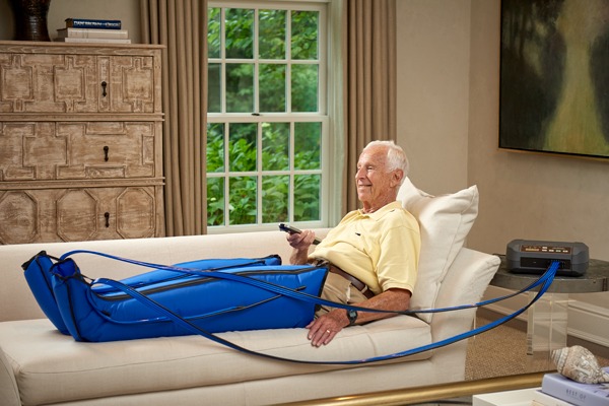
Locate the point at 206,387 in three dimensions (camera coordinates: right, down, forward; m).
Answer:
(-0.34, 0.64, 3.18)

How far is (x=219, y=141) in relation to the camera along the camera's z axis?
232 inches

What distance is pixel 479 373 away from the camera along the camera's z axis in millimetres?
4664

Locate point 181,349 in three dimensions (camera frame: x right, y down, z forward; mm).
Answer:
(-426, 507, 3145)

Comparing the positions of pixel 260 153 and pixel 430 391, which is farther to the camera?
pixel 260 153

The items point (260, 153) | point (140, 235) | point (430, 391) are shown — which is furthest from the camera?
point (260, 153)

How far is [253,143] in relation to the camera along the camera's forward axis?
236 inches

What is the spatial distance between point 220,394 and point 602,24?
10.3 ft

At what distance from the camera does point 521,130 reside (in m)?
5.74

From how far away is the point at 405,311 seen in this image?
3461 mm

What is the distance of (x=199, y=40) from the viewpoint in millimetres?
5500

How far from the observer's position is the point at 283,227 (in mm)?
3596

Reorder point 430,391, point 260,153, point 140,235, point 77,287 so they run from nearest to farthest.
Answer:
point 430,391, point 77,287, point 140,235, point 260,153

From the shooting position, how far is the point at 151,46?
4.99 m

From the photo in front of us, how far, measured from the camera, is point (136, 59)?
4.97 metres

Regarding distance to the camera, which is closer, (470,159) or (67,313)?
(67,313)

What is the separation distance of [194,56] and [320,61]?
0.96m

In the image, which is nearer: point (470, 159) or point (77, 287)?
point (77, 287)

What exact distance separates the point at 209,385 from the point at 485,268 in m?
1.14

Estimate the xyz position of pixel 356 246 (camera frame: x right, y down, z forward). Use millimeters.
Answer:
(210, 174, 3662)

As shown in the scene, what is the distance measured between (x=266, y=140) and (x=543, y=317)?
8.61ft

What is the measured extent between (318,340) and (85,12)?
2952mm

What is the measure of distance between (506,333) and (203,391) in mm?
2769
